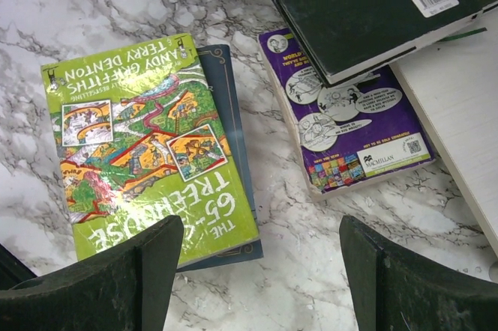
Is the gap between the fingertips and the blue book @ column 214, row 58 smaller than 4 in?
no
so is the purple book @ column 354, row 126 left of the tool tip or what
no
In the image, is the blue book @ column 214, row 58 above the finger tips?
yes
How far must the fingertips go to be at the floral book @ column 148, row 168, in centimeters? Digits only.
14.6
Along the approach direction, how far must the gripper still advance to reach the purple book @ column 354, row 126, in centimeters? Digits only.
17.6
